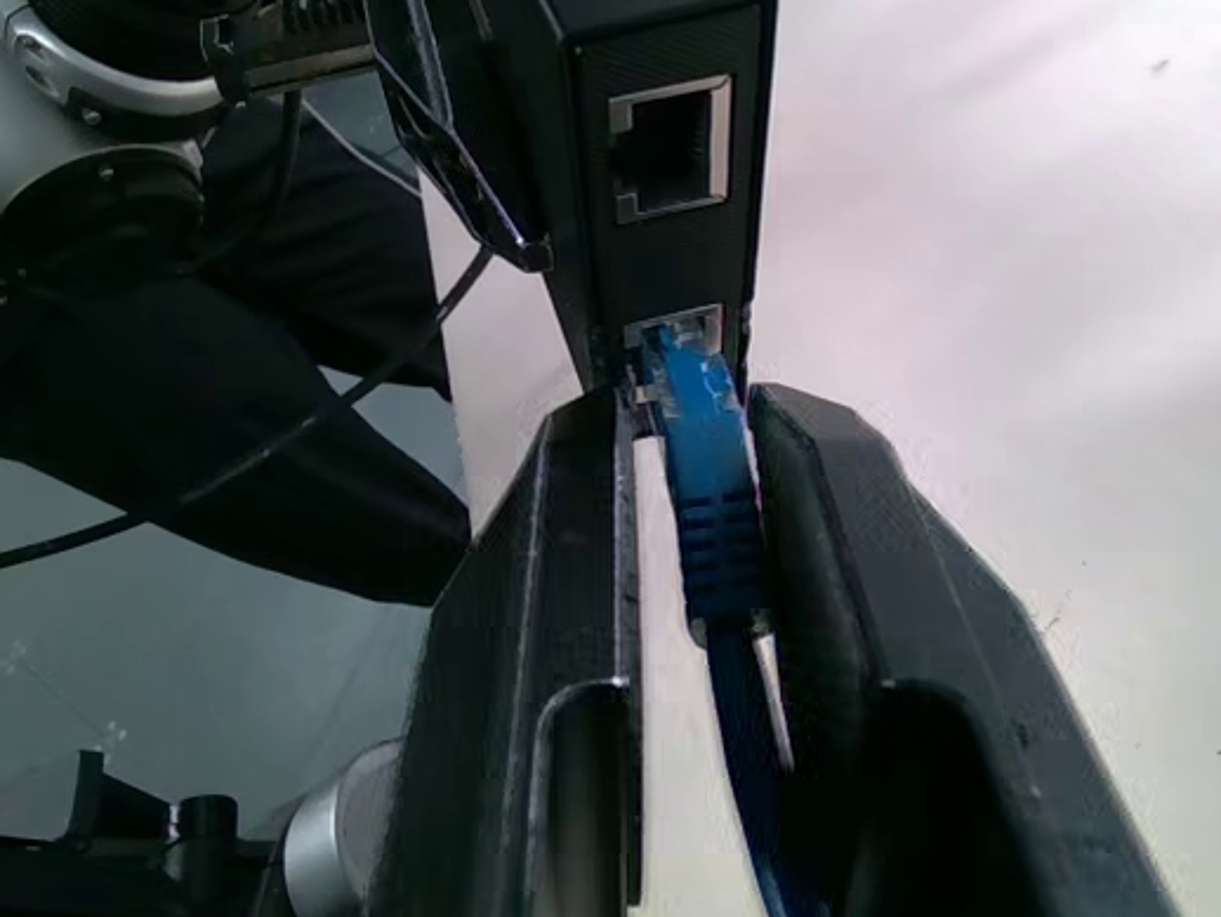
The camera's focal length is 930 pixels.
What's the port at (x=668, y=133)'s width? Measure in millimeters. 12
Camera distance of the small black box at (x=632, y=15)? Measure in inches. 3.2
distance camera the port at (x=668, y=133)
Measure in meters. 0.090
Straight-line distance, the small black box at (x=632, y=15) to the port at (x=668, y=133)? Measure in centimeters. 1.2
